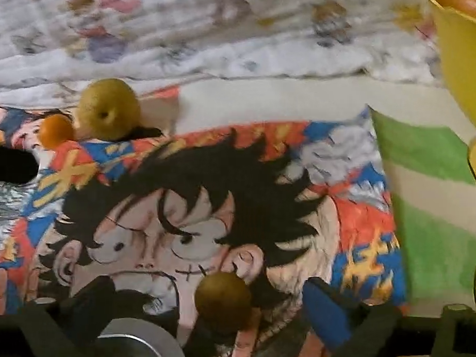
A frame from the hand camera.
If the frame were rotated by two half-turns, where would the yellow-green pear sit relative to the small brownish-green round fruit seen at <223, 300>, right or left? left
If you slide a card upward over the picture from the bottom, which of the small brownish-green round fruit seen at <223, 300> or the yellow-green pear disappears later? the yellow-green pear
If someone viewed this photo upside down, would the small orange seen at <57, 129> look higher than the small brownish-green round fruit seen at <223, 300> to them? no
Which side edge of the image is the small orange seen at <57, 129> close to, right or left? left
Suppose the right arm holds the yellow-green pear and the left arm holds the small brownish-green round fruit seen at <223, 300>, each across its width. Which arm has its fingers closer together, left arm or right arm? left arm
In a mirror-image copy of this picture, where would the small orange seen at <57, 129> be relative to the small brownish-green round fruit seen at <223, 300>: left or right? right
